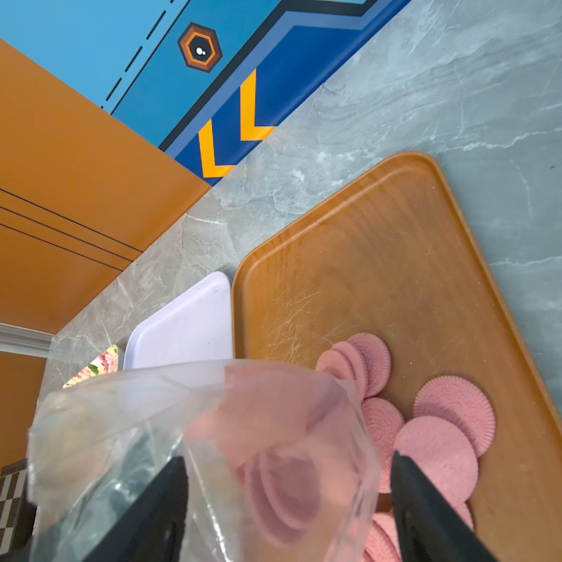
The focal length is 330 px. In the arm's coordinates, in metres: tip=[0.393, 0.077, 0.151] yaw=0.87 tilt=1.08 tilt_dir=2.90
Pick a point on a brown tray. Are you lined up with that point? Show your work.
Brown tray: at (379, 266)
Spot straight below the gripper: (436, 467)
Offset right in the picture ≈ -0.022 m
Offset up in the picture ≈ 0.129 m
Picture right, in the arm's axes = (cos(yaw), sin(yaw)) = (cos(0.87), sin(0.87)) = (0.645, 0.764)
Picture up, in the arm's axes = (-sin(yaw), cos(yaw)) = (-0.764, 0.645)
Move = offset right × picture right + offset up × picture up = -0.022 × (0.645, 0.764) + 0.129 × (-0.764, 0.645) = (-0.113, 0.066) m
Goal = tip + move = (0.393, 0.077) + (-0.113, 0.066) = (0.280, 0.143) m
Distance to move = √((-0.113)² + 0.066²) = 0.131 m
Lined up (within 0.02 m)? 0.131 ≥ 0.02, so no
